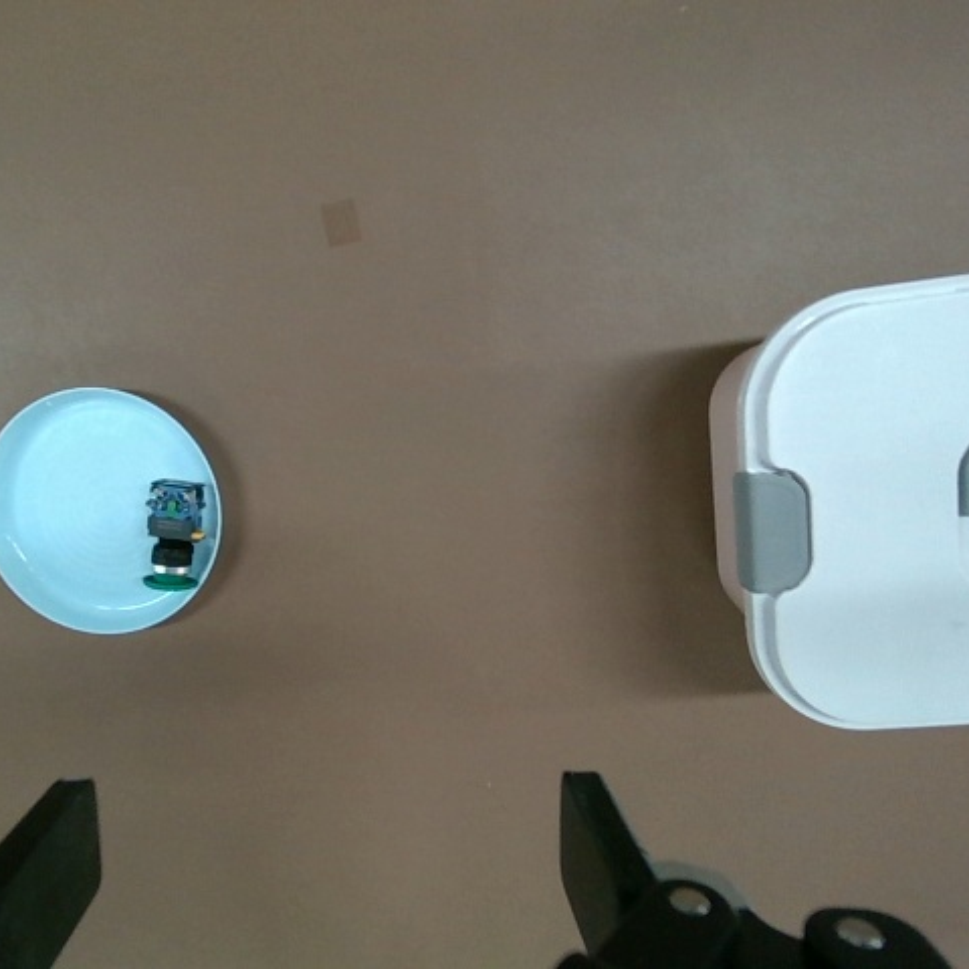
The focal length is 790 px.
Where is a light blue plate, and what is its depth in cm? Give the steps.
Pixel: (69, 469)
Edge pixels: (99, 388), (99, 632)
Size in pixels = 632 − 388 = 244 px
Real size ≈ 18.4 cm
Distance from the camera = focal length × real size / size in pixels = 790 × 18.4 / 244 = 59.6 cm
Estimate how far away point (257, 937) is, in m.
0.639
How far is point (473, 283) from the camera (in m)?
0.547
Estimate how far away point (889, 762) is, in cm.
57.8
